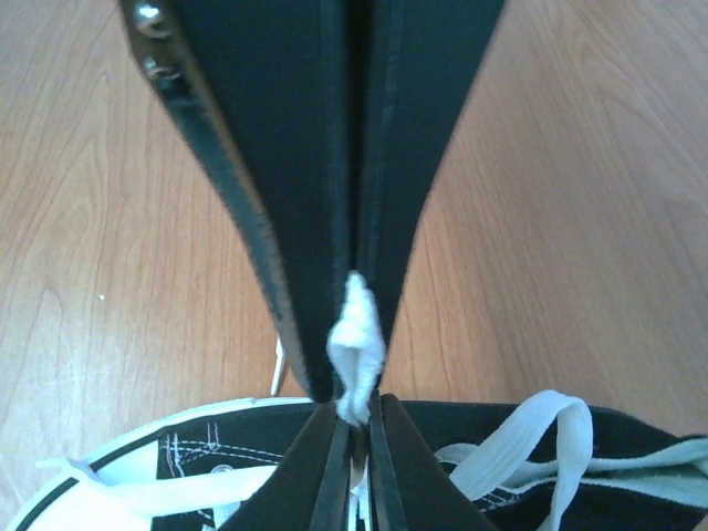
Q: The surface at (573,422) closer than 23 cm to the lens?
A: yes
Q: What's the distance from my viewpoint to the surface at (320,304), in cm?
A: It's roughly 6.5 cm from the lens.
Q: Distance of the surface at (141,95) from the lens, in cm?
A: Somewhere near 30.1 cm.
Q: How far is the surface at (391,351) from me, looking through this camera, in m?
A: Around 0.219 m.
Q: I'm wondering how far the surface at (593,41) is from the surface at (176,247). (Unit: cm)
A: The distance is about 37.1 cm.
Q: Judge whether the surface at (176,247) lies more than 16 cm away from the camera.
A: yes
